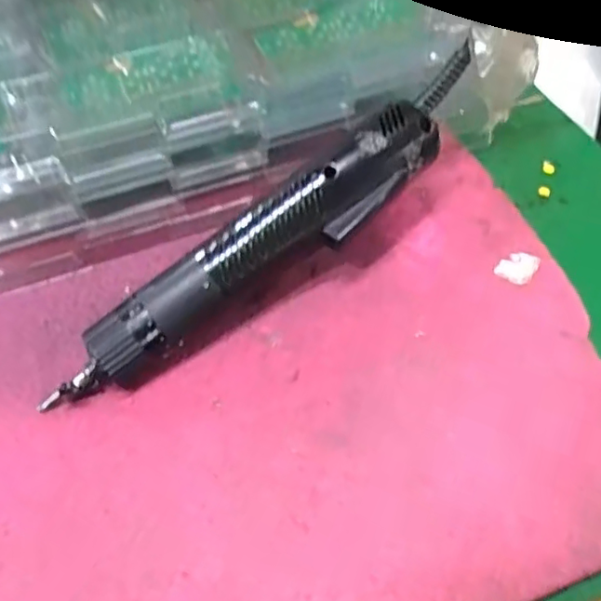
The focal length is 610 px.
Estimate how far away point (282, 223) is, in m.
0.278
